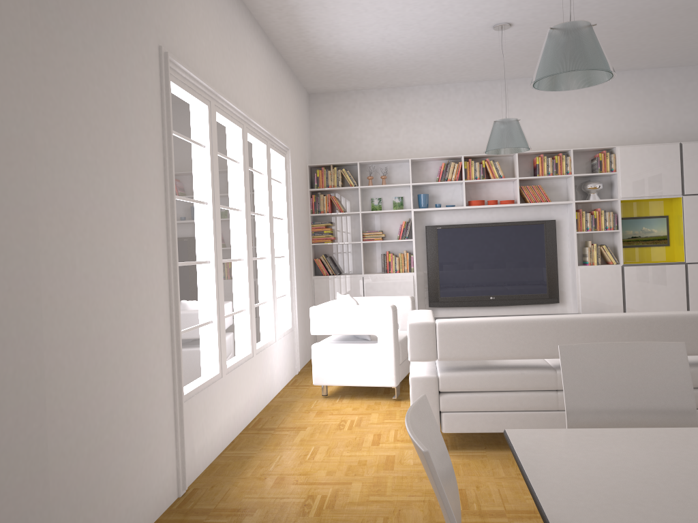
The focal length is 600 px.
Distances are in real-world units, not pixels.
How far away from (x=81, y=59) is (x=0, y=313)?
1300 mm

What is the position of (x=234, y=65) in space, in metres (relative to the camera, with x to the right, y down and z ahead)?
(-0.91, -1.47, 4.82)

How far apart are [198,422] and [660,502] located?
2882 millimetres

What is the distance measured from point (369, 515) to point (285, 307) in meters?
3.58

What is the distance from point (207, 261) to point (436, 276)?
4.34m

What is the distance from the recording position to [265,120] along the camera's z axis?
575 centimetres

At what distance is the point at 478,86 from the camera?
801cm

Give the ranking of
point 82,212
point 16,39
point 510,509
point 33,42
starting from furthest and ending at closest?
point 510,509 > point 82,212 > point 33,42 > point 16,39

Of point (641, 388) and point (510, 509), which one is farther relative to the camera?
point (510, 509)

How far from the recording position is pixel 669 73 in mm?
7733

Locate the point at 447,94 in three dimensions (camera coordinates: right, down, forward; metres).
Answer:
(1.31, -2.06, 8.05)

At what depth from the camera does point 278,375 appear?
19.1 feet

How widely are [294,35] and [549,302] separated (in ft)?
14.9

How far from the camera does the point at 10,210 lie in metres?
1.81

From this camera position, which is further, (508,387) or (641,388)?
(508,387)

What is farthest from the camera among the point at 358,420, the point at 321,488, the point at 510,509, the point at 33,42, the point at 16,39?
the point at 358,420

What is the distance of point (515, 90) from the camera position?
796cm

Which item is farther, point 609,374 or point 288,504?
point 288,504

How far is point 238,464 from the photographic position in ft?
12.7

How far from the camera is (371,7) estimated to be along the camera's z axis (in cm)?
540

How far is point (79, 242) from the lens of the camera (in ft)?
8.20

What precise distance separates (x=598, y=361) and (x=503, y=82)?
6.28 meters

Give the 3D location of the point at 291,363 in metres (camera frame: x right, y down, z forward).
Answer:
(-0.61, 1.22, 6.42)
